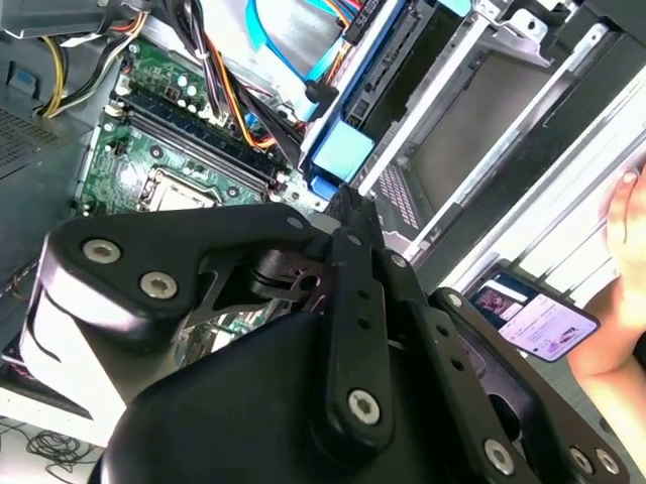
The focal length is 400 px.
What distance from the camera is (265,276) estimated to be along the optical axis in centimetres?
10.9

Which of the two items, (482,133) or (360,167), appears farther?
(482,133)

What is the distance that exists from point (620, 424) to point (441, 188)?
1.715 feet

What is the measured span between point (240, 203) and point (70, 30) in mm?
189

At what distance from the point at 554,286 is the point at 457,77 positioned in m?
0.26

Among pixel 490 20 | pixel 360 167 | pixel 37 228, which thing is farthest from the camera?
pixel 37 228

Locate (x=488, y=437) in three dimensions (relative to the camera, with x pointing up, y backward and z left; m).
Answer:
(-0.035, -0.069, -0.029)

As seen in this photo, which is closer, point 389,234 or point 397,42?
point 397,42

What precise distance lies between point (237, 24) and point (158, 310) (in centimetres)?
31.1

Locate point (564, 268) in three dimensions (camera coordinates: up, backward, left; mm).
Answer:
(-31, -425, -261)

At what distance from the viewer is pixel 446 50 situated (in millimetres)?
185

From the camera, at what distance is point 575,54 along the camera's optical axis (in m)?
0.17

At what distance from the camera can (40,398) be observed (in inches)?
11.69

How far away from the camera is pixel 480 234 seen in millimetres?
208

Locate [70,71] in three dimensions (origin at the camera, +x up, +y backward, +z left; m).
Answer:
(0.139, -0.326, 0.208)

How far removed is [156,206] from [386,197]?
0.23 metres

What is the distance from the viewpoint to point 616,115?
1.128 feet

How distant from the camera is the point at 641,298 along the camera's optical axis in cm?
40.7

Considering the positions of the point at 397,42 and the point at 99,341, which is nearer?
the point at 99,341

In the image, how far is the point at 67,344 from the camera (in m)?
0.07

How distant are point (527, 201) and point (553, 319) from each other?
6.08 inches

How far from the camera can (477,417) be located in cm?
7.2

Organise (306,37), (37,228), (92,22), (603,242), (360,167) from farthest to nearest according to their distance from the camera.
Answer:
(603,242) → (37,228) → (306,37) → (92,22) → (360,167)
